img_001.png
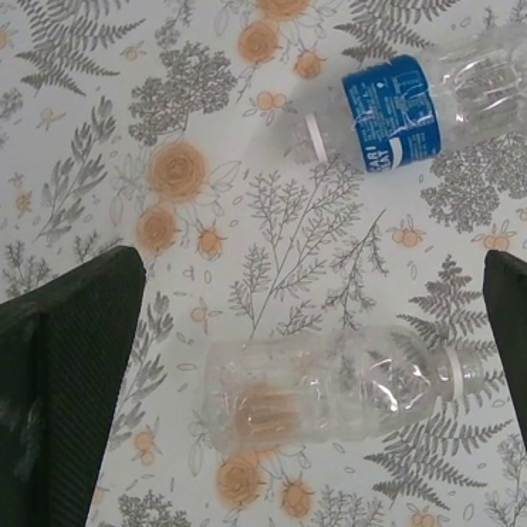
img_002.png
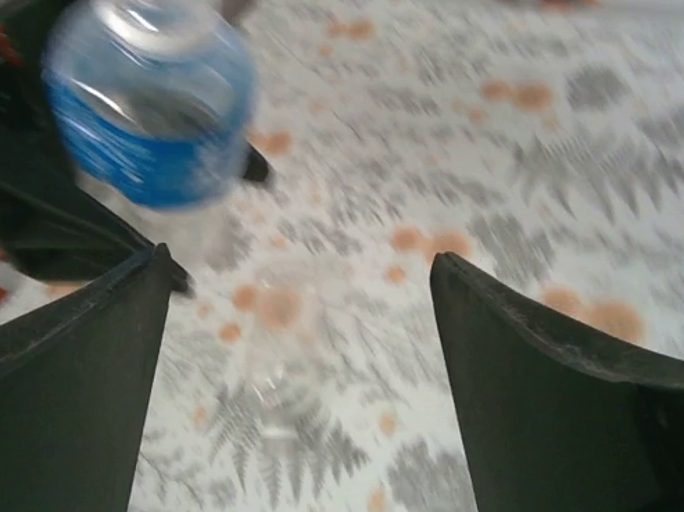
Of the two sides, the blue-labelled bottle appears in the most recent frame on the left.
